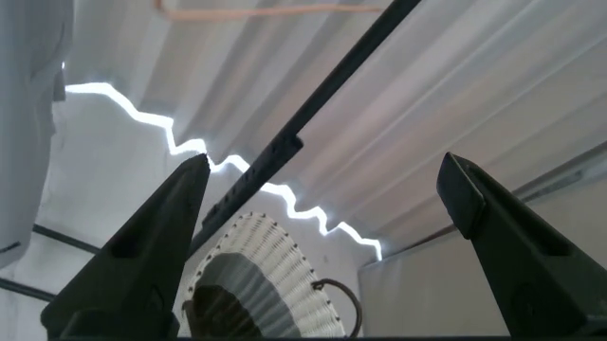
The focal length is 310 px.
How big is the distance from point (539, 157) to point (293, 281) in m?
1.070

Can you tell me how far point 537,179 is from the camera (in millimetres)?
1199

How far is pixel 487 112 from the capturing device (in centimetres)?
106.1

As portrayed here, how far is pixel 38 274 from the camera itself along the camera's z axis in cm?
73.7

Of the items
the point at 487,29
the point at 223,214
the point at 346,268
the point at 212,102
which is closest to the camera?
the point at 223,214

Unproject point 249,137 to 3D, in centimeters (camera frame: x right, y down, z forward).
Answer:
(-20.8, -13.2, 123.8)

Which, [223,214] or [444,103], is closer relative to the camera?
[223,214]

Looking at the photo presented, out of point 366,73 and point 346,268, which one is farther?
point 346,268

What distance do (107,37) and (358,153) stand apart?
38.18 inches

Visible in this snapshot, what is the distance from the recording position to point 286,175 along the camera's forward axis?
54.35 inches

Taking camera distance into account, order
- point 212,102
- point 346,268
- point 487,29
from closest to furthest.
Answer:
point 487,29
point 212,102
point 346,268

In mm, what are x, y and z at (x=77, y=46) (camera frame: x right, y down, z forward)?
(-744, -411, 1005)

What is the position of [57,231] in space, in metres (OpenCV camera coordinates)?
(-0.647, 0.162, 0.803)

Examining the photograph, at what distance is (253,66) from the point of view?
1.020 meters

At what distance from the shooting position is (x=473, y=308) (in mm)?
1018

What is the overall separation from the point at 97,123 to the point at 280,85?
644 millimetres

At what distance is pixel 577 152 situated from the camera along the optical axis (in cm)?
111.0

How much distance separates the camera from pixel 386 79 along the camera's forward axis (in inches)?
40.61

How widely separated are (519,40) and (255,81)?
82.7 centimetres

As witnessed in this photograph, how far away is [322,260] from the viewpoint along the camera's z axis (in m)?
1.392

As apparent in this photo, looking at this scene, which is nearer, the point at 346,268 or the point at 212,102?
the point at 212,102

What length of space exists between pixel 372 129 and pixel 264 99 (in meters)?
0.416

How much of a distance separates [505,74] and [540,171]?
0.468 meters
